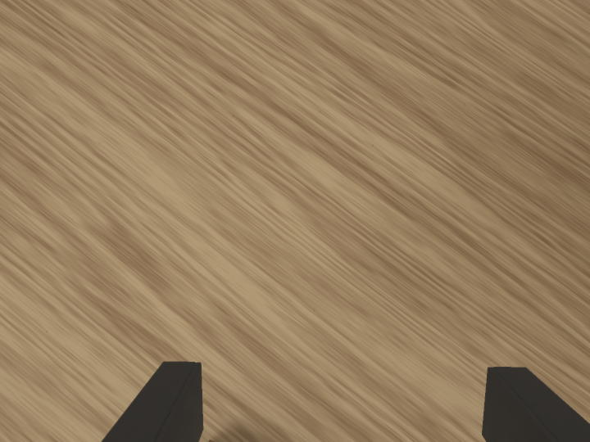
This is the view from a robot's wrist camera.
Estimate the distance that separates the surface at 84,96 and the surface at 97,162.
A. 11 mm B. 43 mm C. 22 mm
B. 43 mm
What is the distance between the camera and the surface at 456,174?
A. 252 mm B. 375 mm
A. 252 mm
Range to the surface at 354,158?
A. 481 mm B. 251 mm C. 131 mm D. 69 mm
B. 251 mm
